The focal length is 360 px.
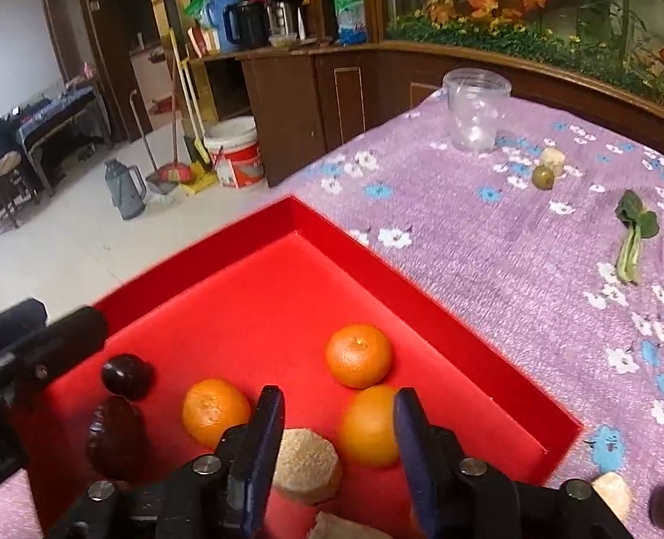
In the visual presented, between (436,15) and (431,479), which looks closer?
(431,479)

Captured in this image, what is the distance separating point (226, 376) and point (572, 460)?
0.640 ft

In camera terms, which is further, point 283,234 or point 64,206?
point 64,206

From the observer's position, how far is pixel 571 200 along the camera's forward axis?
0.298 m

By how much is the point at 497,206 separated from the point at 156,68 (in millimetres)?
4554

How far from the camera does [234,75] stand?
6.042 feet

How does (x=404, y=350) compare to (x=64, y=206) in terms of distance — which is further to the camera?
(x=64, y=206)

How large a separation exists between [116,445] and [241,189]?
1.871m

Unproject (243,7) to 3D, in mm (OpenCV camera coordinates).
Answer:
(-371, -1120, 1212)

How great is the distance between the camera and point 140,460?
0.492 feet

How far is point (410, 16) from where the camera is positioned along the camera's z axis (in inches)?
43.51

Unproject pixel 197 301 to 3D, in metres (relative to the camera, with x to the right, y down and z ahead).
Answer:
(-0.091, 0.020, 0.231)

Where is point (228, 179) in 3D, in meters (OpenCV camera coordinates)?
(-0.554, -0.489, 1.857)

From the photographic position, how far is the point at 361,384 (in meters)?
0.171

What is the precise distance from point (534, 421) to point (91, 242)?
7.396ft

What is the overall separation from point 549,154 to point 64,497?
0.506 metres

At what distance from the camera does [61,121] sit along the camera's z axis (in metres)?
2.460

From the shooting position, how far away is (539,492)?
6.2 centimetres

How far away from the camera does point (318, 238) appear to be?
251 mm

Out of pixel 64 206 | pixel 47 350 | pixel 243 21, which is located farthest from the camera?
pixel 64 206

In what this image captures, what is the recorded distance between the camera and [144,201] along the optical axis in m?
2.011

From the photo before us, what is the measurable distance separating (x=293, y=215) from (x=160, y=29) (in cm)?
219.6

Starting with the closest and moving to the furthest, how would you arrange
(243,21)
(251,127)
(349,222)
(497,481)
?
(497,481)
(349,222)
(243,21)
(251,127)
